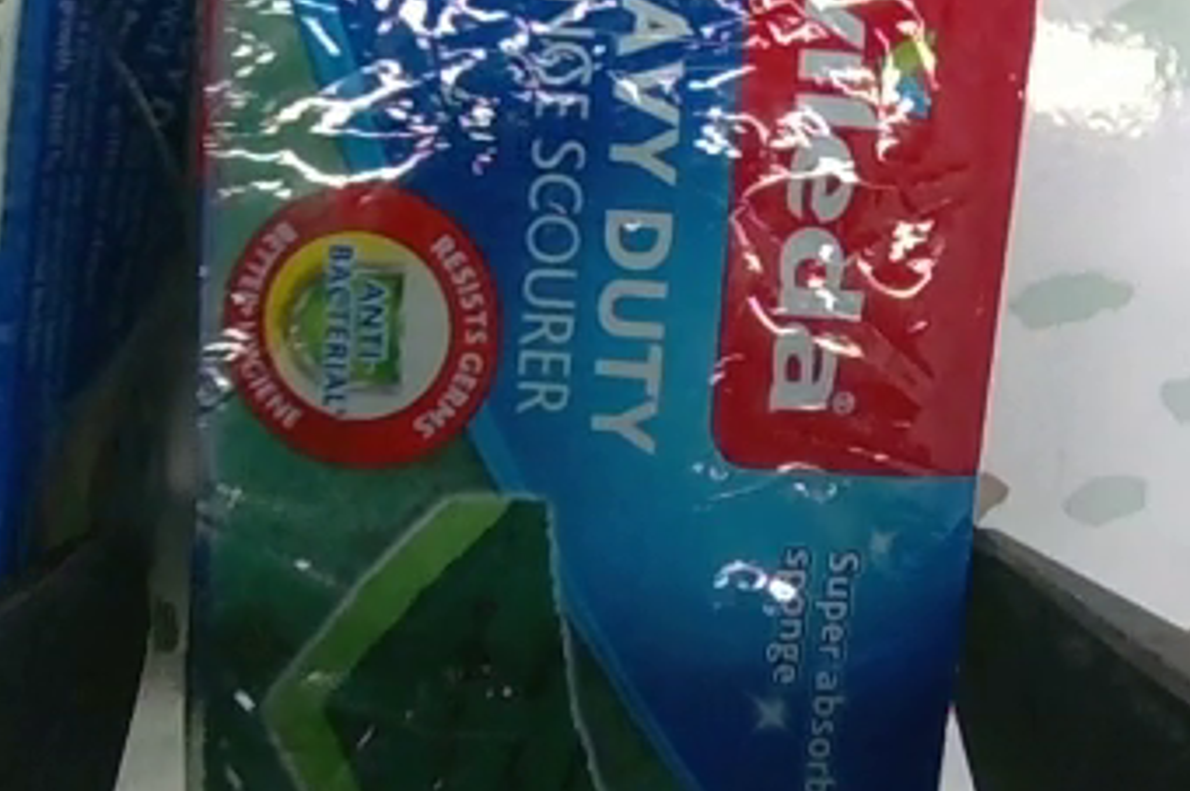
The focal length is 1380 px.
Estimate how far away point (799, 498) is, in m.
0.124
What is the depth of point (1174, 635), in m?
0.109
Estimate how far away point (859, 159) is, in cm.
12.0
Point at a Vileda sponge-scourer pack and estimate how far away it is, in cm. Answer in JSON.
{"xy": [621, 54], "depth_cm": 11.8}
